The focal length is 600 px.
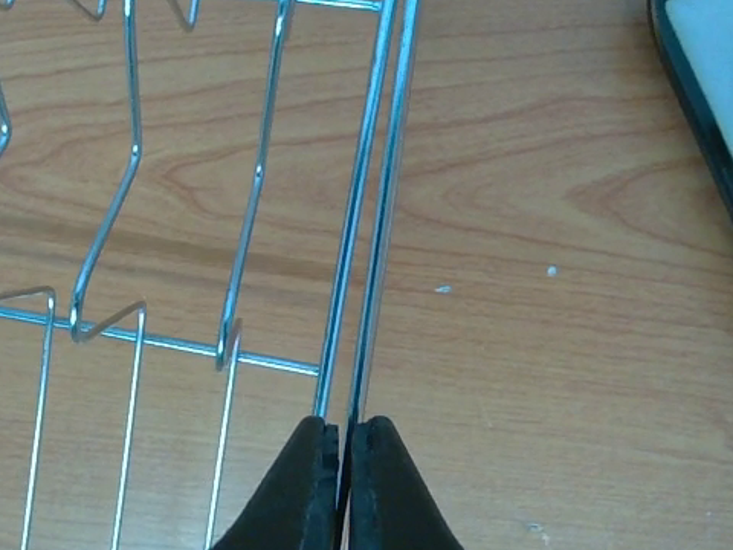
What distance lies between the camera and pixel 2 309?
0.213 m

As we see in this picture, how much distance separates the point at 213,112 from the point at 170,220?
0.134 ft

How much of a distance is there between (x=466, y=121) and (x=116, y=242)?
12.8 centimetres

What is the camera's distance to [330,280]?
8.01 inches

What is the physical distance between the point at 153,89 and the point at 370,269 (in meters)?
0.099

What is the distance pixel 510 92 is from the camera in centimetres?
19.5

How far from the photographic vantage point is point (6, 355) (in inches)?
8.41

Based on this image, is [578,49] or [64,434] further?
[64,434]

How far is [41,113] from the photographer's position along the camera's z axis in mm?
207

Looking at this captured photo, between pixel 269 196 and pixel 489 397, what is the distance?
10.0cm

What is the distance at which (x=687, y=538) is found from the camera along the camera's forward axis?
200 mm

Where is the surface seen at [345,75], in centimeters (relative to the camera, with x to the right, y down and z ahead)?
(-0.7, -6.7, 19.9)

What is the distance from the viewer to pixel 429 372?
0.666ft

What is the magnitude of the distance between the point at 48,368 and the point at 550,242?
0.181 metres

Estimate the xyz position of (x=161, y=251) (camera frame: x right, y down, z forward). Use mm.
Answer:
(-72, -8, 207)

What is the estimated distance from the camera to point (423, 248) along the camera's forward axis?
0.201m

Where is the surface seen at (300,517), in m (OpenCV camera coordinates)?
(-0.007, 0.026, 0.065)

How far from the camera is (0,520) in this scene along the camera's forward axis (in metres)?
0.218

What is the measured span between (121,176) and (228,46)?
5.9 cm

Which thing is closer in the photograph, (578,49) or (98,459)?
(578,49)
